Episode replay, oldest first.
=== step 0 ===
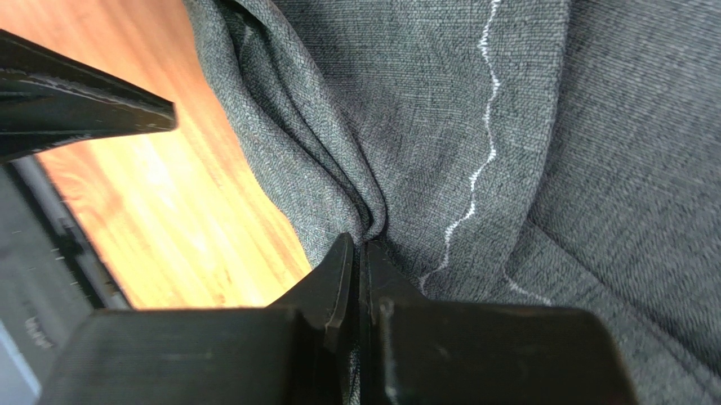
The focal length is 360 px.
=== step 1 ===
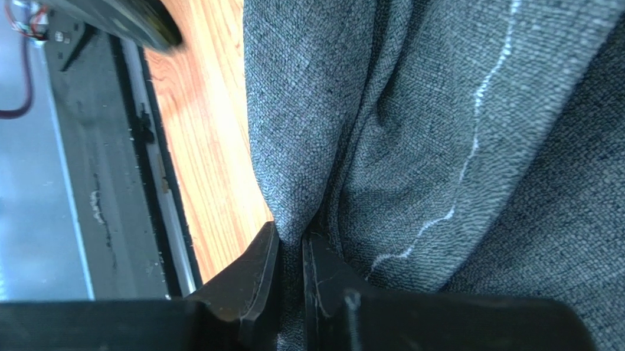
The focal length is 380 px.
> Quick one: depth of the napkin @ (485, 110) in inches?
About 4.0 inches
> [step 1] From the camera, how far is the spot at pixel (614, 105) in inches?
About 3.8 inches
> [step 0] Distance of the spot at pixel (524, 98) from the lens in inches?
About 4.6 inches
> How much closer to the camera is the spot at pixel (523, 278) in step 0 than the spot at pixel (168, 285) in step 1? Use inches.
4.4 inches
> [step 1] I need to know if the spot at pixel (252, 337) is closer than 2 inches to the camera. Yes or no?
No
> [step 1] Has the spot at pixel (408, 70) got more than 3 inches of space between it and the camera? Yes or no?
Yes
